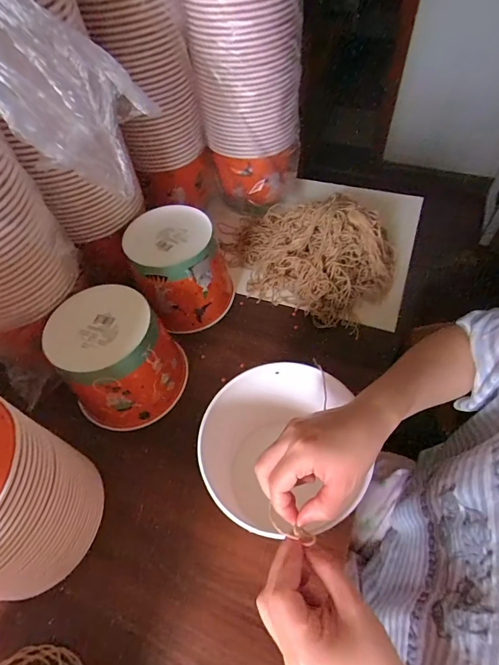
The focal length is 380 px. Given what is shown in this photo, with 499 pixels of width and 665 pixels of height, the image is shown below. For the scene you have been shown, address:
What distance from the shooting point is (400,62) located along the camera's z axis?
61.5 centimetres

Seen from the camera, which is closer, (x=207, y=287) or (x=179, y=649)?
(x=179, y=649)

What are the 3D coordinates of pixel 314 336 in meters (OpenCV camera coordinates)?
(0.103, 0.007, 0.591)

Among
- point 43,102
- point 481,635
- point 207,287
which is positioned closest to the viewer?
point 481,635

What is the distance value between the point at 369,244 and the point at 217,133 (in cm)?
31.9

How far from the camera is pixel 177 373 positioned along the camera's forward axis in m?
0.52

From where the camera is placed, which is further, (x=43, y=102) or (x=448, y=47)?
(x=448, y=47)

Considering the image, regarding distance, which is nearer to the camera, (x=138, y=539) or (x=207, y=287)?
(x=138, y=539)

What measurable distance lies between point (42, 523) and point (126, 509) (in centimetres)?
11.6

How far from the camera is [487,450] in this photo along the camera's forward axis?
1.052ft

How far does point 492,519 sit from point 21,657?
0.47m

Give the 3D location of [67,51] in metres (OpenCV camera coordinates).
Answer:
(-0.163, -0.252, 0.333)

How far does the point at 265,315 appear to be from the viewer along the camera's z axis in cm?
61.6

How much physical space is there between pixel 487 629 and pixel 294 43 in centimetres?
72.1

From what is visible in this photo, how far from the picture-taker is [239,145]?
648 mm

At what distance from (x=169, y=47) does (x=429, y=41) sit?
15.15 inches

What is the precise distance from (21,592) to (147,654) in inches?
5.76

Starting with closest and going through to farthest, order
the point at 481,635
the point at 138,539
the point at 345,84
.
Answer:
the point at 481,635 → the point at 138,539 → the point at 345,84

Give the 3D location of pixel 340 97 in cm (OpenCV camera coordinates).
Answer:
(16.5, -42.6, 67.6)

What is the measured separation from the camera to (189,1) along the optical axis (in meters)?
0.49

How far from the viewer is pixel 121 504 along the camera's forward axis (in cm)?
46.2

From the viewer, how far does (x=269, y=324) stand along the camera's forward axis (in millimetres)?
607

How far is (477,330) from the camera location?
397mm
